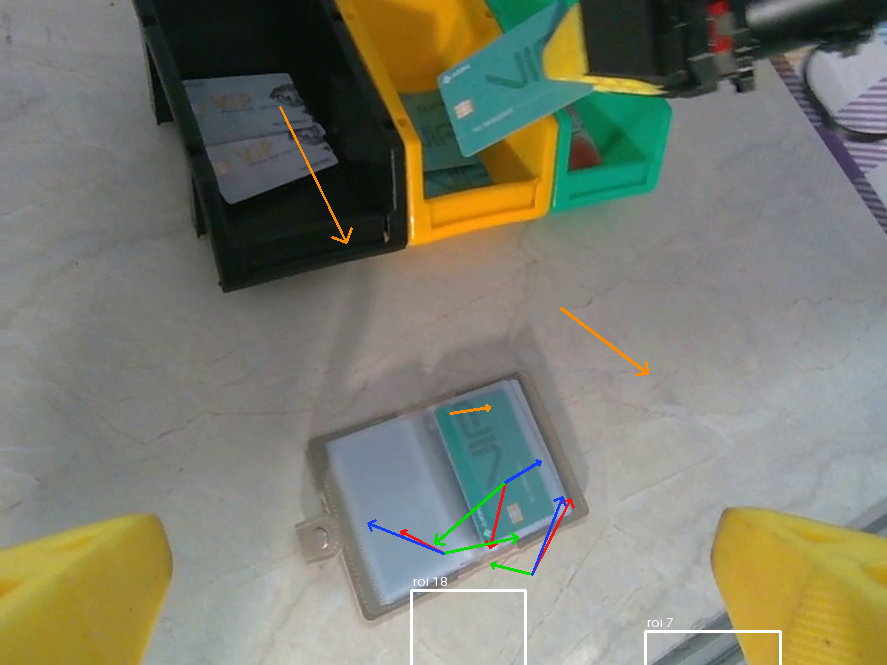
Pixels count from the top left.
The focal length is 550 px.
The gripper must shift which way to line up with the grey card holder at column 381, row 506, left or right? left
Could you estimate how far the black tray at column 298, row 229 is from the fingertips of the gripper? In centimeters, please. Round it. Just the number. 25
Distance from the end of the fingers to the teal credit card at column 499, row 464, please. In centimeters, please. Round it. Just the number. 26
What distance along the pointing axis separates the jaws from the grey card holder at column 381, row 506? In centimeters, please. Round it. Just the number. 17
